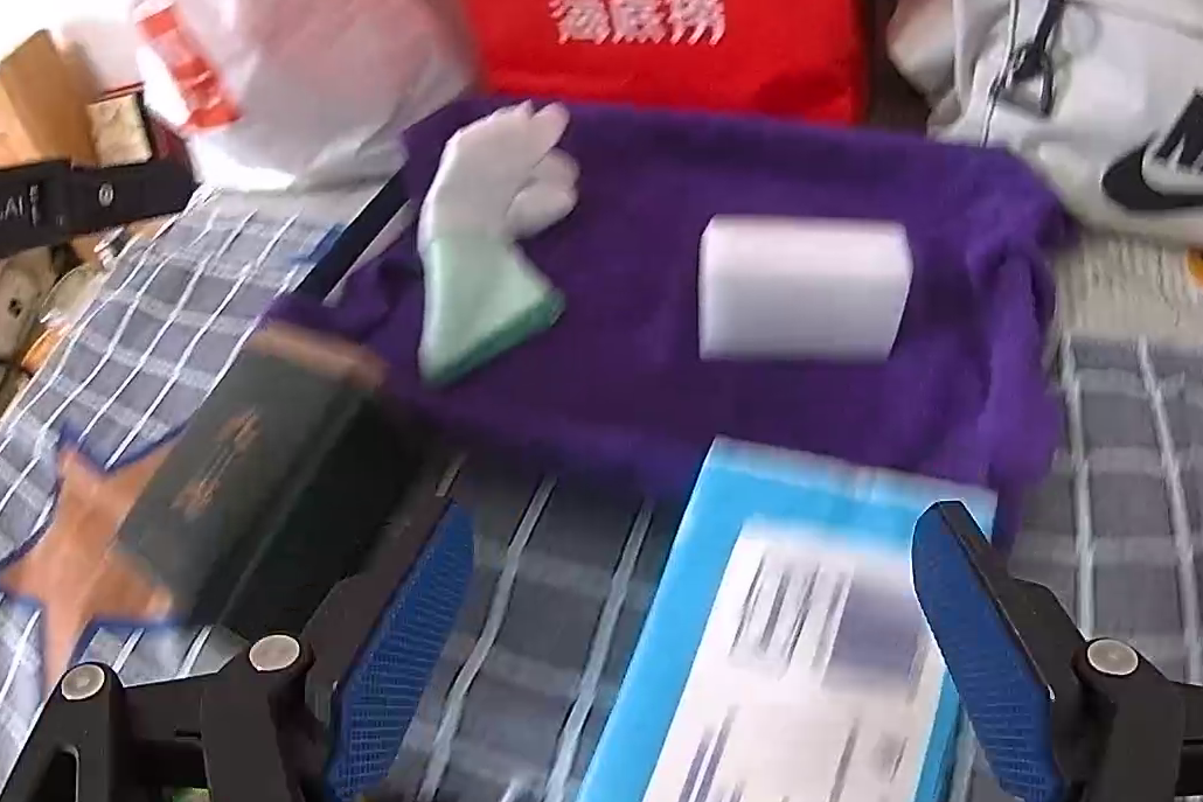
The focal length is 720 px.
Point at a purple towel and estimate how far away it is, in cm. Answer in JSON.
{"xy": [631, 305], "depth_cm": 33.2}
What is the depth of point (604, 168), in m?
0.40
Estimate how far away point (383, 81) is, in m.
0.39
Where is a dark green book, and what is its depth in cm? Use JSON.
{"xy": [270, 460], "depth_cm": 22.2}
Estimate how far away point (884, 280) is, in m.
0.27
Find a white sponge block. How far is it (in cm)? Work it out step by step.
Location: (801, 286)
Edge pixels: (698, 287), (908, 293)
Apparent size = √((908 - 698)² + (293 - 287)²) = 210 px
Actual size ≈ 8.2 cm
Distance = focal length · actual size / apparent size = 720 · 8.2 / 210 = 28.1 cm
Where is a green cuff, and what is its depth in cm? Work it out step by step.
Location: (479, 251)
Edge pixels: (425, 309), (561, 314)
Apparent size = √((561 - 425)² + (314 - 309)²) = 136 px
Actual size ≈ 6.3 cm
Distance = focal length · actual size / apparent size = 720 · 6.3 / 136 = 33.4 cm
